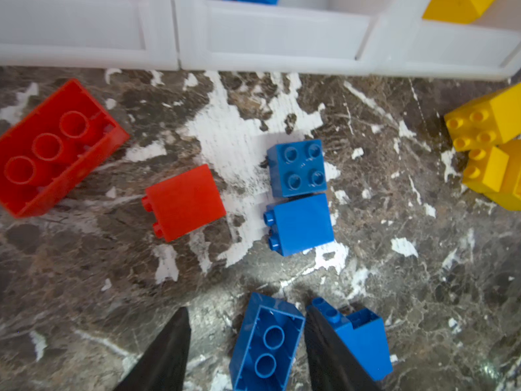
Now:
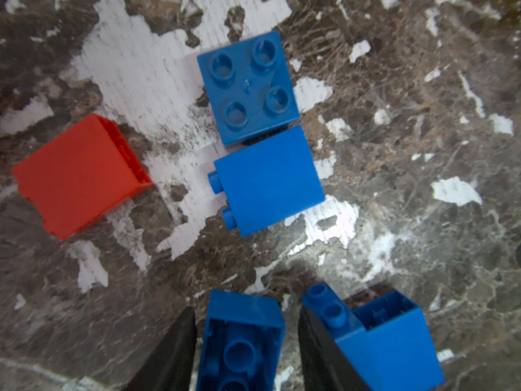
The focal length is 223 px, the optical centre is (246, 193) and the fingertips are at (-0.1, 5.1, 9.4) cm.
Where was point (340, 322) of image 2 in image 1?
[336, 320]
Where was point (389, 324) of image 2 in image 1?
[363, 327]
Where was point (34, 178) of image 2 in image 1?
[159, 197]
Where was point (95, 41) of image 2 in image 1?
[204, 114]
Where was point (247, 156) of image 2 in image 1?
[294, 207]
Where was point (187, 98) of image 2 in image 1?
[254, 161]
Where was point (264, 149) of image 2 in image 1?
[304, 204]
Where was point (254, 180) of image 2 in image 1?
[296, 222]
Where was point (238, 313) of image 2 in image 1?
[278, 306]
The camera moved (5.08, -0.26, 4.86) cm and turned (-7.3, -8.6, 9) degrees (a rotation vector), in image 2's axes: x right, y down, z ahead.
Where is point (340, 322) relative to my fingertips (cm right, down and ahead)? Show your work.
Same point in image 1: (336, 320)
Lens distortion: small
With the camera's turn undone = (336, 320) rotated by (7.3, 8.6, -9) degrees = (388, 275)
Disparity in x = 388 - 340 = 48 px
Pixels from centre = 388 - 246 = 142 px
Depth = (focal length * move right - pixels from centre * move ahead) / disparity = (223 * 5.08 - 142 * 4.86) / 48 = (1132.84 - 690.12) / 48 = 442.72 / 48 = 9.2 cm
Right of the camera ≈ 3.9 cm
Down from the camera ≈ 5.0 cm
From the fingertips = (right, down, depth) - fingertips = (3.9, 5.0, 9.2) - (-0.1, 5.1, 9.4) = (4.0, -0.1, -0.2) cm
Between the fingers? maybe
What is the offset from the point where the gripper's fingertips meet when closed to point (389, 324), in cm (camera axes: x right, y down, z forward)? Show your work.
Same point in image 1: (363, 327)
Lens distortion: small
With the camera's turn undone = (363, 327) rotated by (7.3, 8.6, -9) degrees = (419, 279)
Disparity in y = 279 - 324 = -45 px
Pixels from centre = 279 - 193 = 86 px
Depth = (focal length * move down - pixels from centre * move ahead) / disparity = (223 * (-0.26) - 86 * 4.86) / (-45) = (-57.98 - 417.96) / (-45) = -475.94 / (-45) = 10.6 cm
Right of the camera ≈ 6.8 cm
Down from the camera ≈ 5.9 cm
From the fingertips = (right, down, depth) - fingertips = (6.8, 5.9, 10.6) - (-0.1, 5.1, 9.4) = (6.9, 0.8, 1.2) cm
Between the fingers? no
